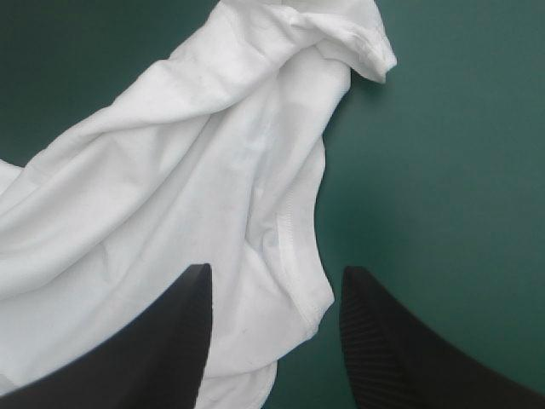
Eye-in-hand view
Query: How far must the jaws travel forward to reach the level of the white T-shirt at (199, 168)?
A. 34 centimeters
B. 17 centimeters
Result: B
Query: Sideways move to line up with the white T-shirt, please.
A. left 5 centimeters
B. right 5 centimeters
Result: A
